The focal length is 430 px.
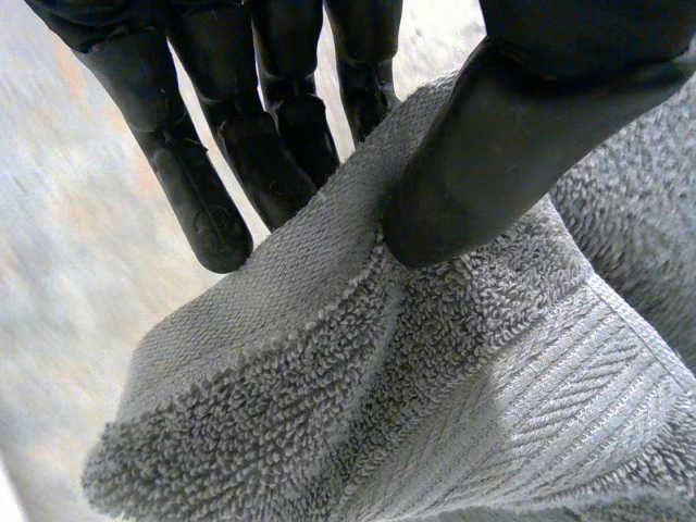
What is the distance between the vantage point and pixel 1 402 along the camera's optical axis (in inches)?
20.50

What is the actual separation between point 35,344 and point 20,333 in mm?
22

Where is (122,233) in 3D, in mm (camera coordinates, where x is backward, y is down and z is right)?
(-567, -42, -303)

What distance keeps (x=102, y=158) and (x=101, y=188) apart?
0.132 feet

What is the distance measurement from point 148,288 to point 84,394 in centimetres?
15.7

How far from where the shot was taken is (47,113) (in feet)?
1.76

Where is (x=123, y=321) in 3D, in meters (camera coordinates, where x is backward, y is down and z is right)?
(-0.568, 0.076, -0.302)

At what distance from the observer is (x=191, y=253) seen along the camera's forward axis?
1.962 ft

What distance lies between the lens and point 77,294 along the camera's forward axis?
54.9cm

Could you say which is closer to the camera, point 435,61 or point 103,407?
point 103,407

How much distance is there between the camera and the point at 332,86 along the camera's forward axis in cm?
67.7

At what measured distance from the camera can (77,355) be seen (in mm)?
549

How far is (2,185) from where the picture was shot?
20.46 inches

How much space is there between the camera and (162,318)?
1.923 ft

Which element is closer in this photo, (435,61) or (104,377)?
(104,377)

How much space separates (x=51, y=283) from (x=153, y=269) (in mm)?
121
